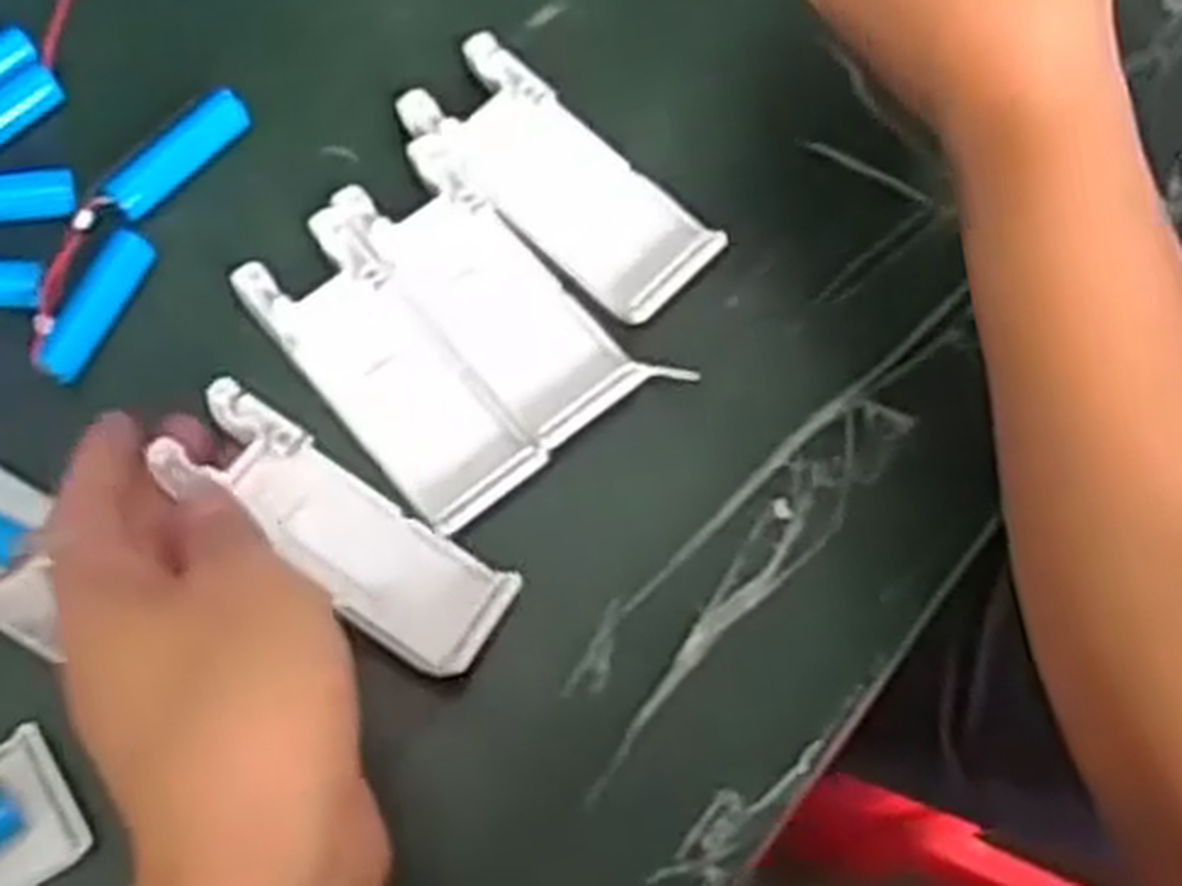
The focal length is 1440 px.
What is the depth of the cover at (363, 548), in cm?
40.4
